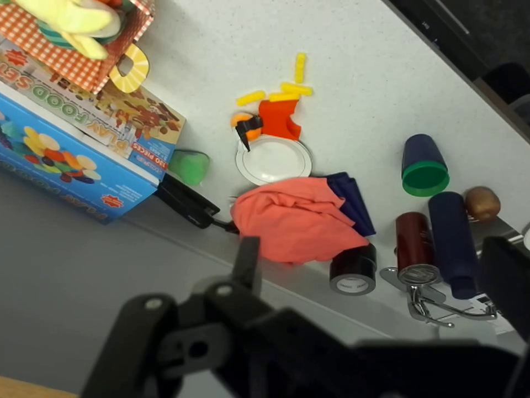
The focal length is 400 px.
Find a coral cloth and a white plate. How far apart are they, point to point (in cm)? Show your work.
Coral cloth: at (288, 213), depth ~ 87.6 cm
White plate: at (276, 161), depth ~ 80.6 cm
Gap in the image plane ~ 11.0 cm
Depth gap = 87.6 - 80.6 = 7.0 cm
Distance = sqrt(gap in the image plane**2 + depth gap**2) = sqrt(11.0**2 + 7.0**2) = 13.0 cm
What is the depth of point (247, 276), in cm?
12.6
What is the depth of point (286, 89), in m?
0.689
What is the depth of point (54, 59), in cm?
59.2
